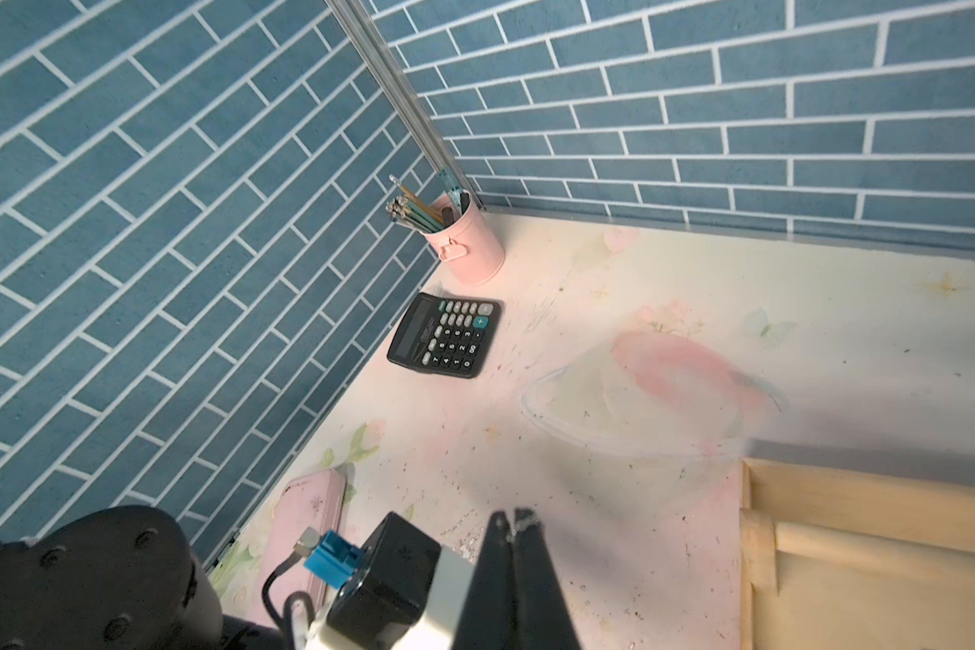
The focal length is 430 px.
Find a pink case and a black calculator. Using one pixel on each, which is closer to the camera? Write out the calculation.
Pink case: pixel (310, 501), depth: about 53.8 cm
Black calculator: pixel (444, 330), depth: about 62.8 cm
Depths: 53.8 < 62.8
Closer: pink case
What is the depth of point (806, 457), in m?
0.36
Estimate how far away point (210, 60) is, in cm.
53.4
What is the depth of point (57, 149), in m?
0.45
